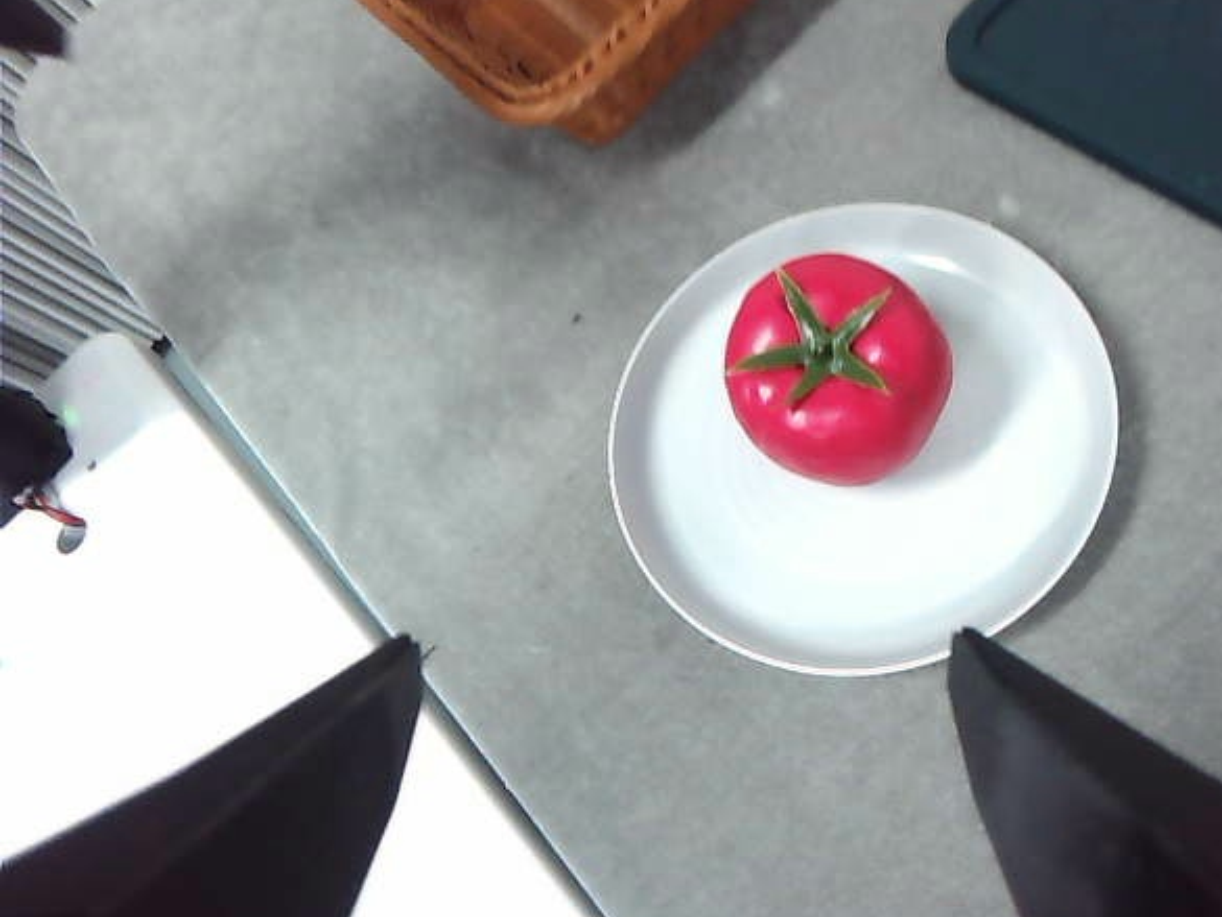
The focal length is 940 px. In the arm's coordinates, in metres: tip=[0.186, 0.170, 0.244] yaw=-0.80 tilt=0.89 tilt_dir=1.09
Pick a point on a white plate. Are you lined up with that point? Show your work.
White plate: pixel (809, 575)
Spot straight below the gripper: (920, 806)
Offset right in the picture ≈ -0.030 m
Offset up in the picture ≈ 0.078 m
Picture right, in the arm's axes = (cos(yaw), sin(yaw)) = (cos(-0.80), sin(-0.80)) = (0.697, -0.717)
Picture up, in the arm's axes = (-sin(yaw), cos(yaw)) = (0.717, 0.697)
Move = offset right × picture right + offset up × picture up = -0.030 × (0.697, -0.717) + 0.078 × (0.717, 0.697) = (0.035, 0.076) m
New position = tip + move = (0.186, 0.170) + (0.035, 0.076) = (0.221, 0.246) m
Length of the move = √(0.035² + 0.076²) = 0.084 m
Lined up (within 0.02 m)? 0.084 ≥ 0.02, so no
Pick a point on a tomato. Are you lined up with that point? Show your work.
Tomato: pixel (838, 356)
Spot straight below the gripper: (920, 806)
Offset right in the picture ≈ -0.003 m
Offset up in the picture ≈ 0.129 m
Picture right, in the arm's axes = (cos(yaw), sin(yaw)) = (cos(-0.80), sin(-0.80)) = (0.697, -0.717)
Picture up, in the arm's axes = (-sin(yaw), cos(yaw)) = (0.717, 0.697)
Move = offset right × picture right + offset up × picture up = -0.003 × (0.697, -0.717) + 0.129 × (0.717, 0.697) = (0.090, 0.092) m
New position = tip + move = (0.186, 0.170) + (0.090, 0.092) = (0.276, 0.262) m
Length of the move = √(0.090² + 0.092²) = 0.129 m
Lined up (within 0.02 m)? 0.129 ≥ 0.02, so no
